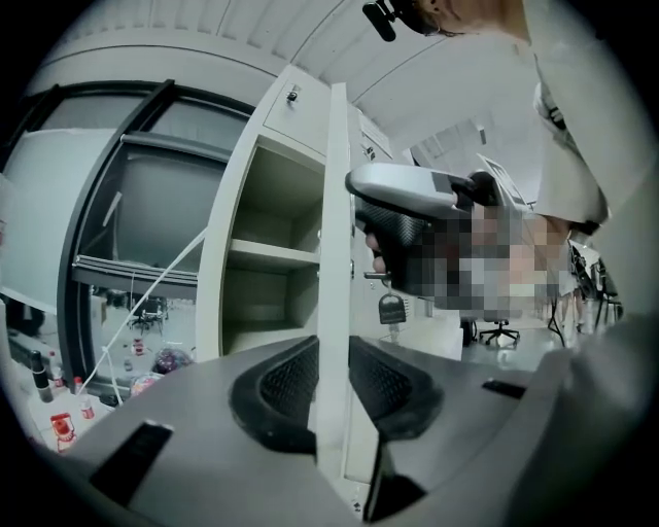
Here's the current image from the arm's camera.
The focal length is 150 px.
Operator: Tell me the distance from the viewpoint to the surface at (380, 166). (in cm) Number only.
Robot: 9.4
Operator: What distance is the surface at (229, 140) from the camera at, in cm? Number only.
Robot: 82.4
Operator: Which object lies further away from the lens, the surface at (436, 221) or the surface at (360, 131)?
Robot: surface at (360, 131)
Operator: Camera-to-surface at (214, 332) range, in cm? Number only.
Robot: 16.7
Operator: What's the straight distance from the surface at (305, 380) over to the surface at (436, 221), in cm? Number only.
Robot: 14.3
